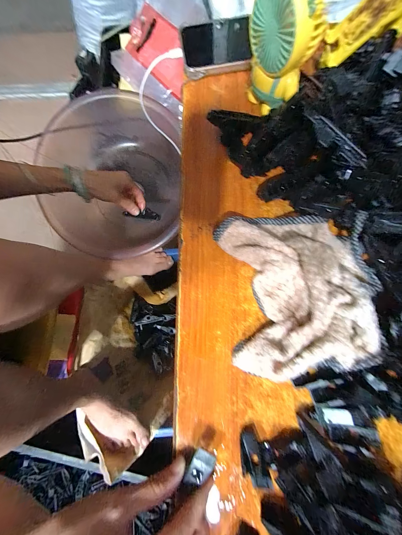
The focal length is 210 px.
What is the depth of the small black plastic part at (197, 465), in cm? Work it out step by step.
Opposite edges: (207, 451), (192, 485)
Physical size: about 3.1 cm
Size in pixels = sqrt((207 - 192)^2 + (485 - 451)^2) = 37 px
Distance = focal length * physical size / size in pixels = 210 * 3.1 / 37 = 17.6 cm
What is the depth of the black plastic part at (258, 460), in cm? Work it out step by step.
Opposite edges: (251, 425), (258, 488)
Physical size: about 5.5 cm
Size in pixels = sqrt((258 - 251)^2 + (488 - 425)^2) = 63 px
Distance = focal length * physical size / size in pixels = 210 * 5.5 / 63 = 18.3 cm
